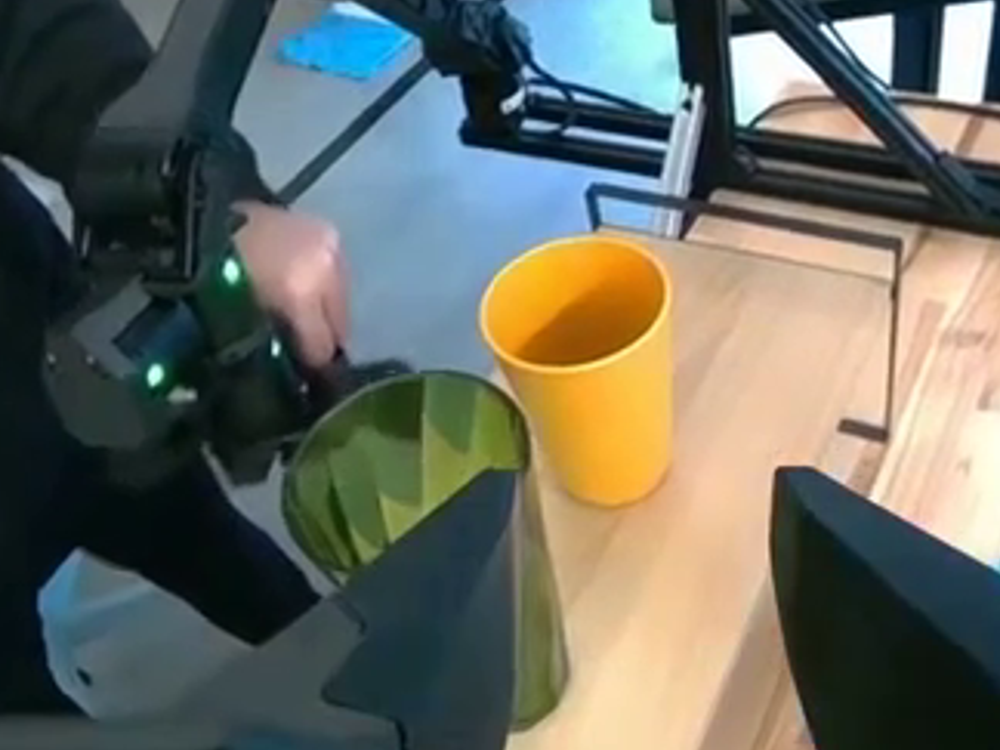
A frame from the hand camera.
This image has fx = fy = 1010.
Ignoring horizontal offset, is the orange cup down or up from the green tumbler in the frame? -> up
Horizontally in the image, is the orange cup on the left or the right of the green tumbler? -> right
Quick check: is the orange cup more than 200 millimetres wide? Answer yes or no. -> No.
